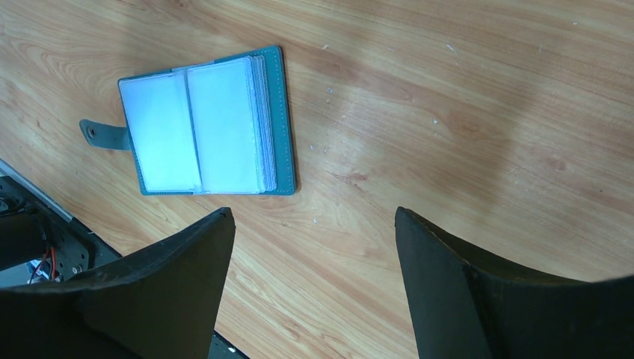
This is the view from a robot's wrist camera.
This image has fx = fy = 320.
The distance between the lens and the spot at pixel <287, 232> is 0.248 meters.
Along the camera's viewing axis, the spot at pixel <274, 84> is 0.221 meters out.
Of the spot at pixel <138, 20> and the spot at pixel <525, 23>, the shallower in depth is the spot at pixel <525, 23>.
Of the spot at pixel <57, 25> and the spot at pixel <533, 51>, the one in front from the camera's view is the spot at pixel <533, 51>.
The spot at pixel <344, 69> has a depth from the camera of 0.203 meters.
